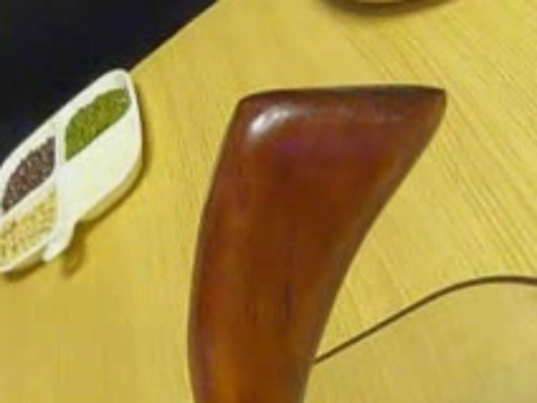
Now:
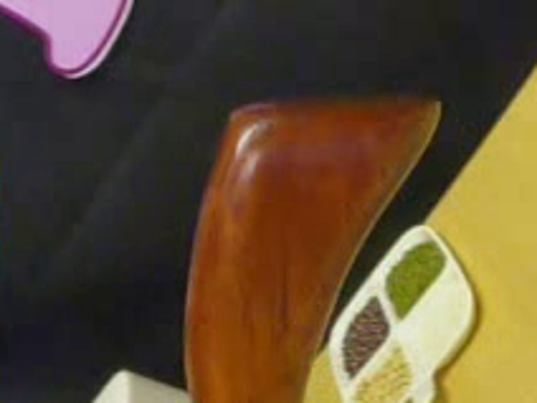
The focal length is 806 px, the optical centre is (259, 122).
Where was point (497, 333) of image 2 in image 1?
[154, 194]
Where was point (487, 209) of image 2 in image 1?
[190, 67]
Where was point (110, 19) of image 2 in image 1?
out of view
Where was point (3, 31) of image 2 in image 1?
out of view
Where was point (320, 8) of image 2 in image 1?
out of view
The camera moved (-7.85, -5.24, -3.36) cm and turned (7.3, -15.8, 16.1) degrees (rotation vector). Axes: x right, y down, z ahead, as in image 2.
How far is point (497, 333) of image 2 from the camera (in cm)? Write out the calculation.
In image 1: (154, 194)
Lens distortion: too large to triangulate
Depth ≈ 53.5 cm
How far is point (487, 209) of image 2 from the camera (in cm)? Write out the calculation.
In image 1: (190, 67)
Lens distortion: too large to triangulate
Depth ≈ 62.5 cm
